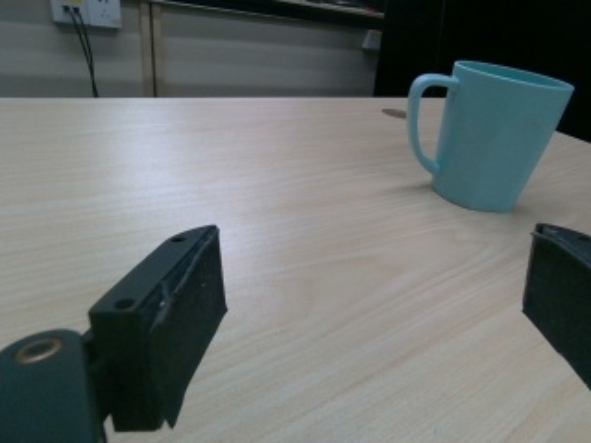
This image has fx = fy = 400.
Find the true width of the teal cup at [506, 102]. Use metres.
0.106 metres.
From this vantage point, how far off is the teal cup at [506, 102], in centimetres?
26.9 centimetres.
